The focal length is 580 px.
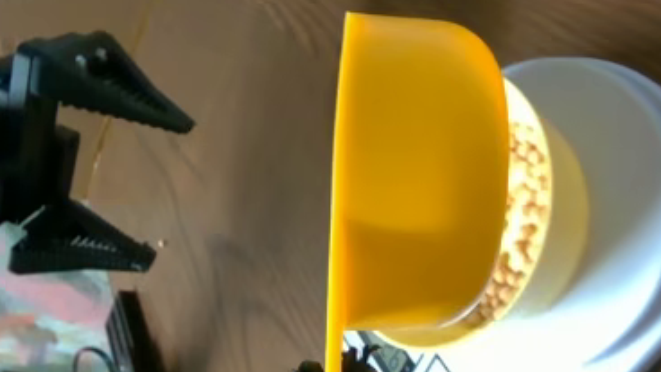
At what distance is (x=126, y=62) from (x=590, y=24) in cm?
24.3

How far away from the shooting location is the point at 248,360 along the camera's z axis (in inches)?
19.15

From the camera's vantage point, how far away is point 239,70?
1.978 feet

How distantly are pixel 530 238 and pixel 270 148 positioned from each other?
0.349 metres

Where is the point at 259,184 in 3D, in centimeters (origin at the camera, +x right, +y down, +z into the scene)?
(-6.4, -0.1, 52.7)

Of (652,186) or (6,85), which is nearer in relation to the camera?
(652,186)

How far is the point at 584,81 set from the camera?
24.6 cm

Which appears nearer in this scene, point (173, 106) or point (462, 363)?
point (462, 363)

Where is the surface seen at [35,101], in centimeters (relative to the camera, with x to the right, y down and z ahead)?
(-15.2, -4.3, 29.6)

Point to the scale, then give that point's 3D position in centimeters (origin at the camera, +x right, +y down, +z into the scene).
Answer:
(629, 248), at (11.1, 2.4, 21.7)

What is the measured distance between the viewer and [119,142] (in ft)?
2.982

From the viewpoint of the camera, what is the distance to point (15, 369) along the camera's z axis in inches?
45.03

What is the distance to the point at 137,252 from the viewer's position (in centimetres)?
35.6

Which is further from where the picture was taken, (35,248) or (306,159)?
(306,159)

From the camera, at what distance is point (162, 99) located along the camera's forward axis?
0.316 m

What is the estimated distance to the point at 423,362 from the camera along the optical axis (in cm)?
30.9

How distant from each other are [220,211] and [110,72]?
0.906 feet

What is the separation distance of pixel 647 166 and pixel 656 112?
22 millimetres

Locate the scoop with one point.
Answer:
(415, 175)
